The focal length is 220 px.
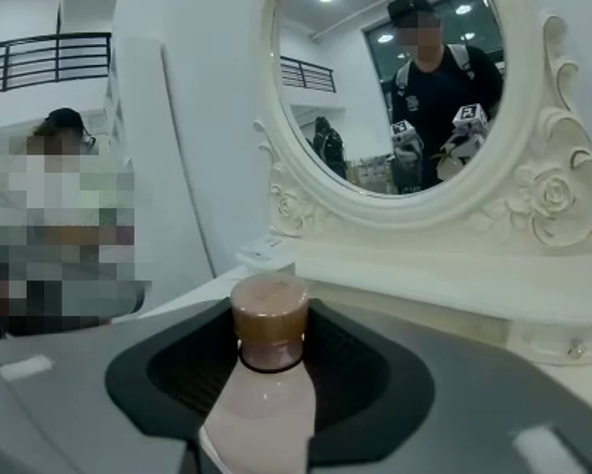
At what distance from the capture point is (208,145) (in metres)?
0.779

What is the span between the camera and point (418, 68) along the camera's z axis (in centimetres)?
27.9

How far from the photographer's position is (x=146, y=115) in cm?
83.6

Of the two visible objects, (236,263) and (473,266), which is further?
(236,263)

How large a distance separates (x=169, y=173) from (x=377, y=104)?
3.248 ft

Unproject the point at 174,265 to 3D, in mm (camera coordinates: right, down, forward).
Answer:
(-602, 157, 1041)

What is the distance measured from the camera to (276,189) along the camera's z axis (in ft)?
1.830

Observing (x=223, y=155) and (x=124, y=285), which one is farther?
(x=223, y=155)

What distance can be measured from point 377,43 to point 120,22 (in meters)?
3.083

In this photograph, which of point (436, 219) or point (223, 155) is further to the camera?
point (223, 155)

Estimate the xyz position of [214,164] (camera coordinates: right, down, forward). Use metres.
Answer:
(-0.315, -0.275, 0.795)

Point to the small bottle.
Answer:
(259, 417)

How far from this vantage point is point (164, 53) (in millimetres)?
808

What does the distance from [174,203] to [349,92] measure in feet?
3.141

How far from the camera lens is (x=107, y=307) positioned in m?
0.120

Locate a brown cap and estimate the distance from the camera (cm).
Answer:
[270, 318], 8.6 cm

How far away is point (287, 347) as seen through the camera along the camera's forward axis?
9.9cm

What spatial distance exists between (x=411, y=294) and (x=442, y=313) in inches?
4.43

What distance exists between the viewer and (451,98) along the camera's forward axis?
0.270 m
